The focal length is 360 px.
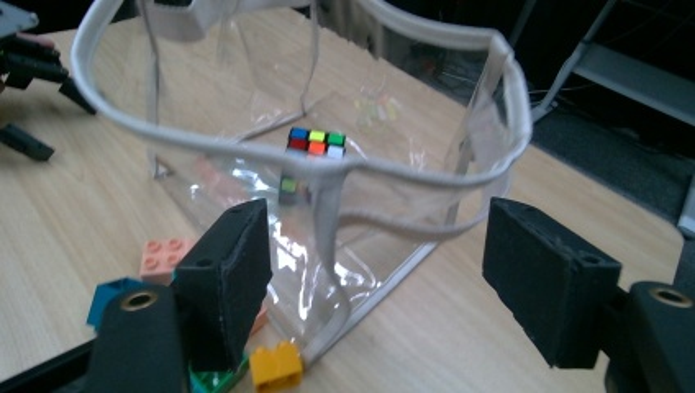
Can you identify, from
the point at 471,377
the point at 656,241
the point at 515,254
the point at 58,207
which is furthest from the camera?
the point at 656,241

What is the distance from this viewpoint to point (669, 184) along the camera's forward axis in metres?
1.596

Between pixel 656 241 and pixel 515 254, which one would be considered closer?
pixel 515 254

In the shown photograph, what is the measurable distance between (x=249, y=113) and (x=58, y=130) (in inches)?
8.07

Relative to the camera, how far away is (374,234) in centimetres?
35.2

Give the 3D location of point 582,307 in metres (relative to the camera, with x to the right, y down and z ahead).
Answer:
(0.044, 0.020, 0.065)

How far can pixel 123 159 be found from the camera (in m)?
0.369

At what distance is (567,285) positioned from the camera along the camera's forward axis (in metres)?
0.065

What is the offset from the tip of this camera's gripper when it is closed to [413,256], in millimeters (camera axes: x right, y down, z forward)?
(55, 48, 226)

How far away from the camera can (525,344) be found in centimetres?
29.7

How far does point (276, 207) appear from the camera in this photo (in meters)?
0.356

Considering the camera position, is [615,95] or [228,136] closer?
[228,136]

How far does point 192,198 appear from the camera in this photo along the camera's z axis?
34.6cm

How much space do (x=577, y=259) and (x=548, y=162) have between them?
477 millimetres

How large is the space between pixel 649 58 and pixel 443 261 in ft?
6.247

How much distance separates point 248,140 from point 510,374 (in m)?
0.349

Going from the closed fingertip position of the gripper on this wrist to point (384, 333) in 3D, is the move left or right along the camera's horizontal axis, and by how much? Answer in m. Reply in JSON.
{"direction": "right", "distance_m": 0.022}

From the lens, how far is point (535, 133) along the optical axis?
1.712 m

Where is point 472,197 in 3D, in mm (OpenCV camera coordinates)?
(146, 0, 411)

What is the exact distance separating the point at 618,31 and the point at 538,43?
0.343m

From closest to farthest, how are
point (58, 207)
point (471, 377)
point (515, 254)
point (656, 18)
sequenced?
point (515, 254) < point (471, 377) < point (58, 207) < point (656, 18)

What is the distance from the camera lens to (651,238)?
410 millimetres

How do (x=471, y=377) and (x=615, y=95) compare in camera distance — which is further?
(x=615, y=95)

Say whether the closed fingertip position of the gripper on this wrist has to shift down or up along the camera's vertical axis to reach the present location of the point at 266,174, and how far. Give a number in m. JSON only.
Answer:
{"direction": "up", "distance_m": 0.033}

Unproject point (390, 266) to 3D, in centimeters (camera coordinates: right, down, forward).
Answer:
(4.1, 6.3, 33.0)

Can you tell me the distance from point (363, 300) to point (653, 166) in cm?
200.8

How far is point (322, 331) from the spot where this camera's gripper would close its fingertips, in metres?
0.176
